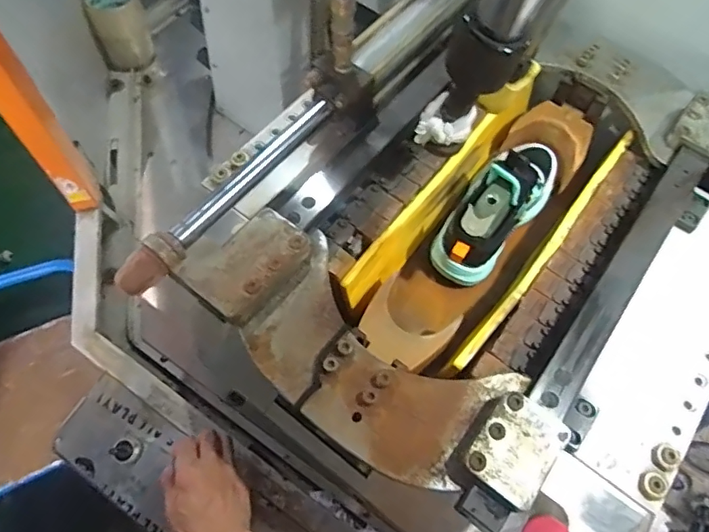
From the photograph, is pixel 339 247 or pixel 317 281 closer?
pixel 317 281

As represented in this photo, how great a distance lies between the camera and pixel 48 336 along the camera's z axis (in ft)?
3.287

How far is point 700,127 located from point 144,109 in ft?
2.866

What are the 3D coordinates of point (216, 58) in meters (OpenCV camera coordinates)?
(-0.222, -0.334, 0.835)

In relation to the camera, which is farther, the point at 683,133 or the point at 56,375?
the point at 56,375

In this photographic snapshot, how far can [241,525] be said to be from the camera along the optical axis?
1.731 feet

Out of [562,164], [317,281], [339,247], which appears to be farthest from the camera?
[562,164]

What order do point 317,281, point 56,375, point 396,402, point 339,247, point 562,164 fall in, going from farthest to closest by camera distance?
point 56,375 > point 562,164 > point 339,247 > point 317,281 > point 396,402

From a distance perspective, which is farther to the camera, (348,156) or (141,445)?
(141,445)

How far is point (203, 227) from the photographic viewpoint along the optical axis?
500 millimetres

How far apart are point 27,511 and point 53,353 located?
1.700ft

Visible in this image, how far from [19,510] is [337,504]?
99.7 cm

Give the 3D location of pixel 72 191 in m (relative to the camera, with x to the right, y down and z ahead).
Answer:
(-0.386, -0.102, 0.709)

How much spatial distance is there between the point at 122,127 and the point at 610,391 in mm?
852

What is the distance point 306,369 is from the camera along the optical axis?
46.2 centimetres

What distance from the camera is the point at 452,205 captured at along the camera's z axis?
0.666m

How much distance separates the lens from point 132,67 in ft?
3.206

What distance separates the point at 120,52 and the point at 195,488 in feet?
2.610

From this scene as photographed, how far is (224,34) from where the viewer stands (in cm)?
78.4

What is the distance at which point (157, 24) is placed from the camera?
1.048 m

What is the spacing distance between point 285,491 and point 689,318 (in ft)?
1.577

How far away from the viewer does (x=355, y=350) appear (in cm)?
47.0

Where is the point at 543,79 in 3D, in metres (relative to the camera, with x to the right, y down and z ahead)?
(0.256, -0.253, 0.702)
